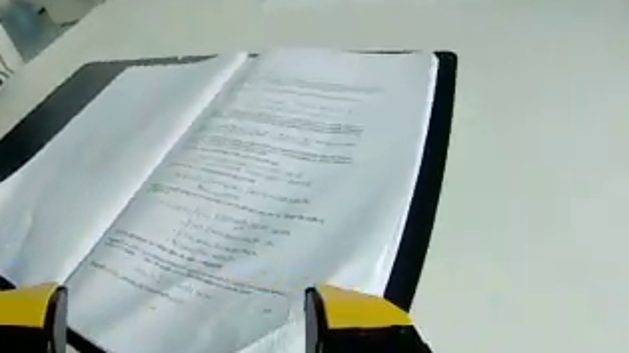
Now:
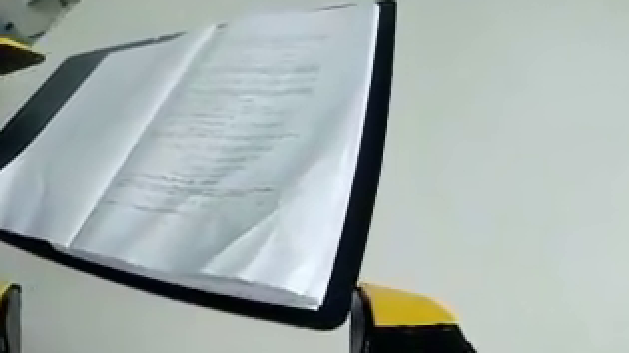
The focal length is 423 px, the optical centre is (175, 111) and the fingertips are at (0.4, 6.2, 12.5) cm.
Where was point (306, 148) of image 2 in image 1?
[333, 241]
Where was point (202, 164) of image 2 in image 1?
[207, 238]
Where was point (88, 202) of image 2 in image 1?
[73, 257]
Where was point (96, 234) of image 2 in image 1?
[76, 301]
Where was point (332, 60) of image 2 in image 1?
[378, 123]
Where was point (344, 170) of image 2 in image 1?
[377, 278]
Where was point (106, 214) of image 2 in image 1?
[89, 279]
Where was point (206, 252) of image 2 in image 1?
out of view
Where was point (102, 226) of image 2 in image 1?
[82, 293]
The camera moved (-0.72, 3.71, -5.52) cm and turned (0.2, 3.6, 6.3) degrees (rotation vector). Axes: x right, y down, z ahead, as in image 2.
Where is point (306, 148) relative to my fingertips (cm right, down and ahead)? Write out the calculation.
Same point in image 1: (333, 241)
Lens distortion: too large to triangulate
Depth by eye: about 26.3 cm
Right of the camera: about 8.5 cm
Down from the camera: about 2.4 cm
Offset = (right, down, depth) - fingertips = (8.5, 2.4, 26.3) - (0.4, 6.2, 12.5) = (8.1, -3.8, 13.8) cm
Between the fingers? no
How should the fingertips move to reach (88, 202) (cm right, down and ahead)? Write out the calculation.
Same point in image 1: (73, 257)
Lens distortion: too large to triangulate
Depth by eye: about 32.6 cm
Right of the camera: about -6.9 cm
Down from the camera: about 7.3 cm
Offset = (right, down, depth) - fingertips = (-6.9, 7.3, 32.6) - (0.4, 6.2, 12.5) = (-7.3, 1.1, 20.1) cm
Between the fingers? no
